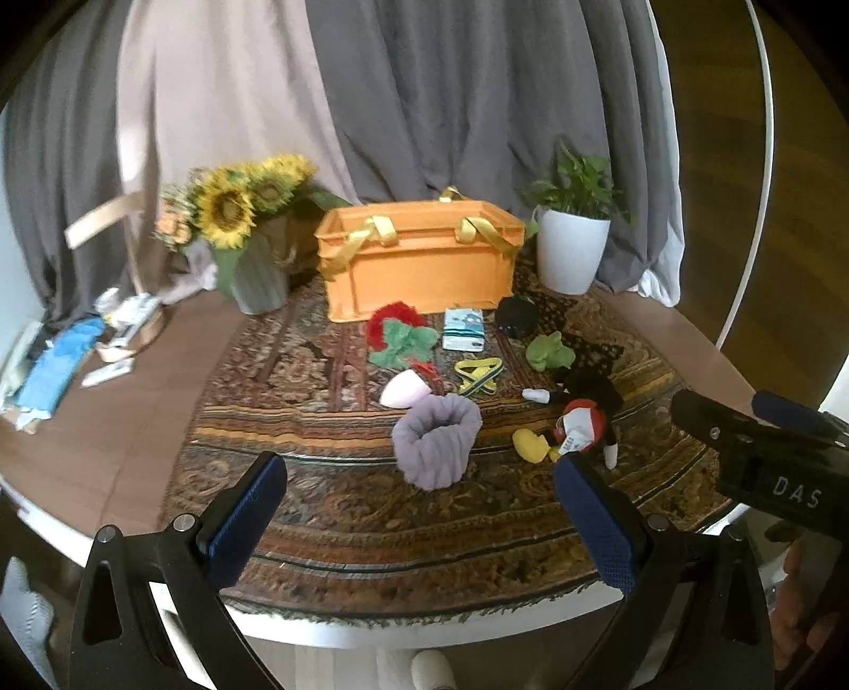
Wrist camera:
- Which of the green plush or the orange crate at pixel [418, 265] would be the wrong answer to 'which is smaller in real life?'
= the orange crate
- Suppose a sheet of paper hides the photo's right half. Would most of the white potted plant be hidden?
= yes
